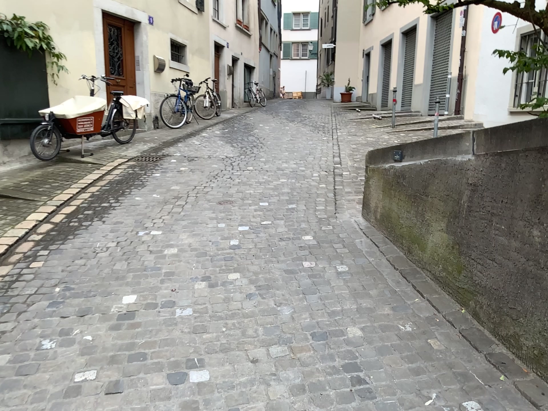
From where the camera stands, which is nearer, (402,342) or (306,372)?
(306,372)

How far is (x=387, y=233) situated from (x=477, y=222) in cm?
116

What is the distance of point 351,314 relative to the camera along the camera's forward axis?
2.70 meters

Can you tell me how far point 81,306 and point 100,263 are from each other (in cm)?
64

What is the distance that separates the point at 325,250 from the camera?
3580mm

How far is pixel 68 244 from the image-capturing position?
12.5 feet

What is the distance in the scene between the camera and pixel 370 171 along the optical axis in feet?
13.1

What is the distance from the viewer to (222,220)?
4.29 m

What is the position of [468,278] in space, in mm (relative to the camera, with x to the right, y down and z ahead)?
(1168, 425, 2672)

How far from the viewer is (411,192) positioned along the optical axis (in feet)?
11.1

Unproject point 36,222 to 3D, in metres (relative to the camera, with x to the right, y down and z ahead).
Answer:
(-2.15, 0.16, 4.21)

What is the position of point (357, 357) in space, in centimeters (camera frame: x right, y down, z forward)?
(45, 77, 232)

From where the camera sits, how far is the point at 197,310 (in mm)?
2777

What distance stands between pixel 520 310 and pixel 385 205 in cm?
160

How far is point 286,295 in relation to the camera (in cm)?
293

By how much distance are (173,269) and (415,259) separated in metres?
1.74

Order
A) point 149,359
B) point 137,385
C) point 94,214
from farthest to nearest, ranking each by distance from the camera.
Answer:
point 94,214 → point 149,359 → point 137,385

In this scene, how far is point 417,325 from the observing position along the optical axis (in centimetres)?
259

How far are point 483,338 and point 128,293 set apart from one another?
214 centimetres

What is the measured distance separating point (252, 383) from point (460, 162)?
179 cm

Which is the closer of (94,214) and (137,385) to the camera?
(137,385)

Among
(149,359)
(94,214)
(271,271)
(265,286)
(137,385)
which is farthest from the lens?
(94,214)
